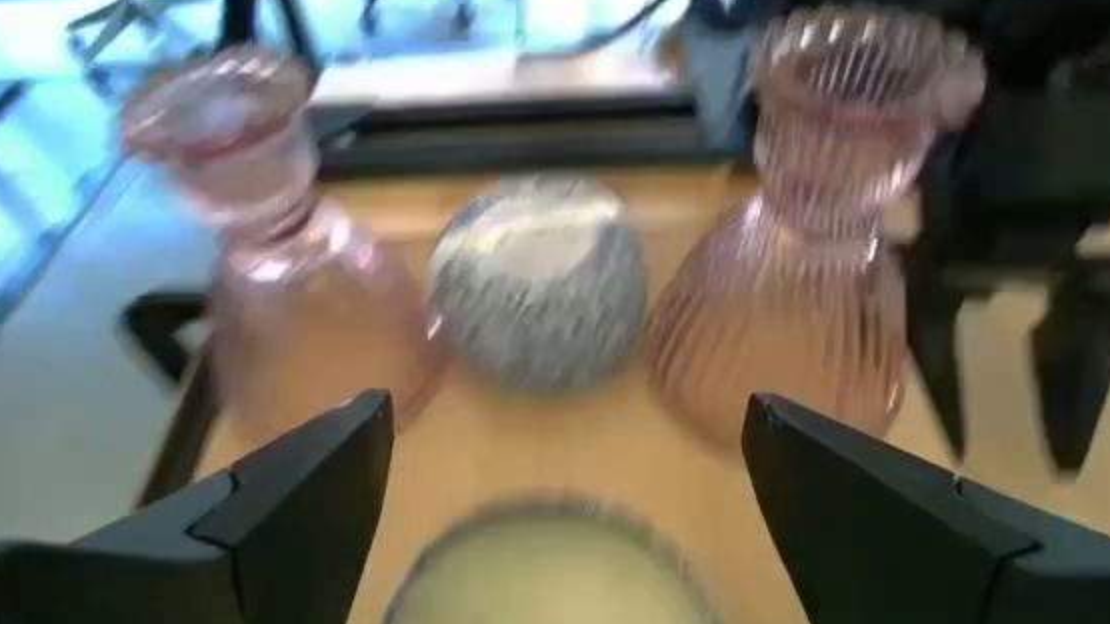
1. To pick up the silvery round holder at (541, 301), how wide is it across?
5.6 cm
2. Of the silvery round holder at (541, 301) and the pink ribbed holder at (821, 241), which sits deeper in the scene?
the silvery round holder
